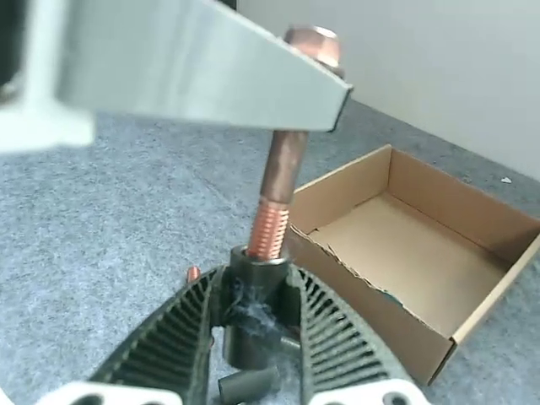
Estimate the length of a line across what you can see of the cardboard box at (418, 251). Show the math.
Actual size ≈ 15.4 cm
Edges: (326, 174), (489, 310)
Size in pixels = sqrt((489 - 326)^2 + (310 - 174)^2) = 212 px
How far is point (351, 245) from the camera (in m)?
0.33
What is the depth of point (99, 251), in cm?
30.9
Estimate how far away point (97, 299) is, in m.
0.27
